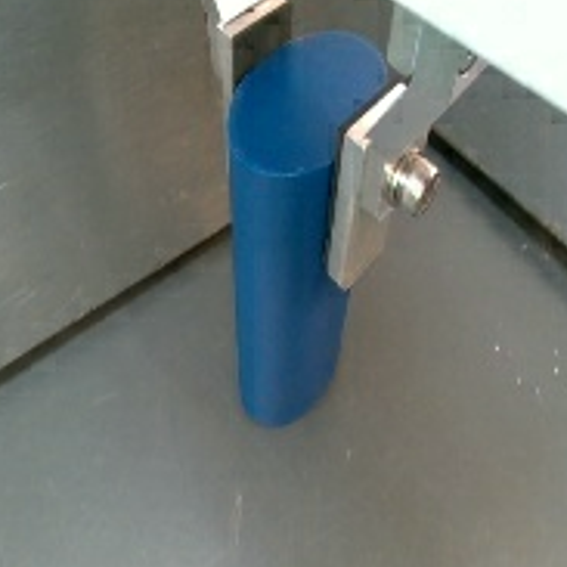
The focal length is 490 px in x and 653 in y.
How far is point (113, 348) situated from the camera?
0.691 feet

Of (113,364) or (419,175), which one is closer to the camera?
(419,175)

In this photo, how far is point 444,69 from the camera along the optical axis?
103 millimetres

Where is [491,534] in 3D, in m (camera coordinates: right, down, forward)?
(0.074, 0.068, 0.173)

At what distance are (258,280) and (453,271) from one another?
125 mm

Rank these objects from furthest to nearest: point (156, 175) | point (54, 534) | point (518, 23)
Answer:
point (156, 175)
point (54, 534)
point (518, 23)

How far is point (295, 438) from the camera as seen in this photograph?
7.52 inches

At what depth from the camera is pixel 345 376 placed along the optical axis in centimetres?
20.5

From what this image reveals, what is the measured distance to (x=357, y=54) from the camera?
149 mm

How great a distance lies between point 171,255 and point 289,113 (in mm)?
109

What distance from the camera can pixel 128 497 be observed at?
178mm

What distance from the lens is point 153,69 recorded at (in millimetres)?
219

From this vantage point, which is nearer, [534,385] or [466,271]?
[534,385]

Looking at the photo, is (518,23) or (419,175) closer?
(518,23)

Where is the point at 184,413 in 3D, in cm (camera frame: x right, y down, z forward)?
(-4.0, 4.0, 19.6)

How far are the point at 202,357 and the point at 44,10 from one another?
12.6cm

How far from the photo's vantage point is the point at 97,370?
0.205 metres

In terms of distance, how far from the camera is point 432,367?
0.681ft

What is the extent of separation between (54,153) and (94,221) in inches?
1.04

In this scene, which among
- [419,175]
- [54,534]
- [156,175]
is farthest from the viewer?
[156,175]

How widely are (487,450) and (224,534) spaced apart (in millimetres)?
104

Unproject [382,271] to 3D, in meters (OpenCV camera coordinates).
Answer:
(0.047, -0.004, 0.234)

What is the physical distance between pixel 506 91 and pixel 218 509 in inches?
8.24
